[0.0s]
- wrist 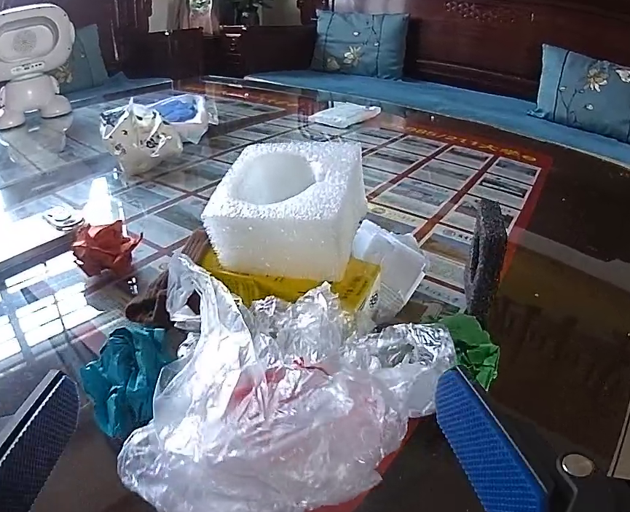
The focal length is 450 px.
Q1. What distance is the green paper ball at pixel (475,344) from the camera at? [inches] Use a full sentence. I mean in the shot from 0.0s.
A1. The estimated depth of the green paper ball at pixel (475,344) from the camera is 9.3 inches.

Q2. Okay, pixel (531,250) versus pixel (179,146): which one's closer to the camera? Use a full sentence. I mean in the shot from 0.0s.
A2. In the depth comparison of pixel (531,250) and pixel (179,146), the closer one is pixel (531,250).

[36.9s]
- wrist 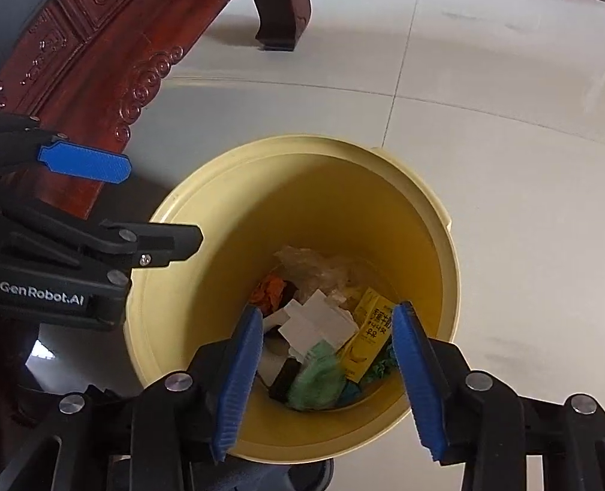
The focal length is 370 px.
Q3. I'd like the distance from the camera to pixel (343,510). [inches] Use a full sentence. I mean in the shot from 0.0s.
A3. From the lens, pixel (343,510) is about 7.2 inches away.

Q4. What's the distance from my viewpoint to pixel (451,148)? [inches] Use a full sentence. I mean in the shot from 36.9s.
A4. The camera depth at pixel (451,148) is 23.6 inches.

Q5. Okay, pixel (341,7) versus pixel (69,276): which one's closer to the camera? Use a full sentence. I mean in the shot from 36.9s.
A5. Measured from the camera, the closer of pixel (341,7) and pixel (69,276) is pixel (69,276).

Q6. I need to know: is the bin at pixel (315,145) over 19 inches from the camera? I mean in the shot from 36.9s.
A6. No

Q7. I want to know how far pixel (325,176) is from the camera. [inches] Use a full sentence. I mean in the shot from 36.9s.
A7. The z-distance from the camera to pixel (325,176) is 14.2 inches.

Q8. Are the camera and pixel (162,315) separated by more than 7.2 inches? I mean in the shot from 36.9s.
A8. Yes

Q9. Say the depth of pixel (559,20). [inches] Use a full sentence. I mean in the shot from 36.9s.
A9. Pixel (559,20) appears at a camera distance of 26.6 inches.

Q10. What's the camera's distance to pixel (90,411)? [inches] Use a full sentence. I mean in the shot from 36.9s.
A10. From the look of it, pixel (90,411) is 2.6 inches from the camera.

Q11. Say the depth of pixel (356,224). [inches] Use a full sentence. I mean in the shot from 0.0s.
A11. From where the picture was taken, pixel (356,224) is about 11.1 inches away.

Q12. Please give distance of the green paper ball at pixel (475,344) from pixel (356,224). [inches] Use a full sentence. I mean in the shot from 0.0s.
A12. The direct distance between the green paper ball at pixel (475,344) and pixel (356,224) works out to 4.2 inches.

